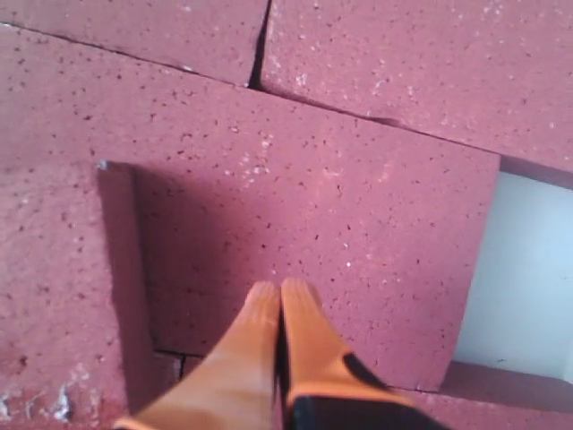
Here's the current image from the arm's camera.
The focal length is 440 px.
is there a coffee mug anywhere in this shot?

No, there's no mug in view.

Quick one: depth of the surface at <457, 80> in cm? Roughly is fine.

I'd estimate 21 cm.

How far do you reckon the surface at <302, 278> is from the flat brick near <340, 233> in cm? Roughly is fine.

I'd say 3 cm.

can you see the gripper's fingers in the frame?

Yes, they show at the bottom of the frame.

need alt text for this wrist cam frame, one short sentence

Orange gripper fingers reach over a set of speckled, reddish brick-like blocks.

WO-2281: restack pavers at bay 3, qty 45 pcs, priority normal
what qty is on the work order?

45 pcs

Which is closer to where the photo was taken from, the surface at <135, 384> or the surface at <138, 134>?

The surface at <135, 384> is closest.

